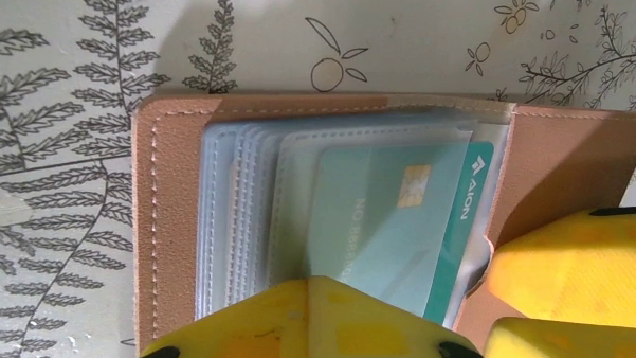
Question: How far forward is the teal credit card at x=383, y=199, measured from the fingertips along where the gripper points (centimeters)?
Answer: ~1.2 cm

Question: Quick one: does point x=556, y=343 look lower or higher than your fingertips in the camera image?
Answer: lower

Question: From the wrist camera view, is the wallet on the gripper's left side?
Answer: nope

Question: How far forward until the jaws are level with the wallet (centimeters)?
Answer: ~5.0 cm

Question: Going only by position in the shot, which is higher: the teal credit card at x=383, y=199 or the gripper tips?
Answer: the teal credit card at x=383, y=199

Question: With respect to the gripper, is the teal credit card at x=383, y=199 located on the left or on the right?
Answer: right

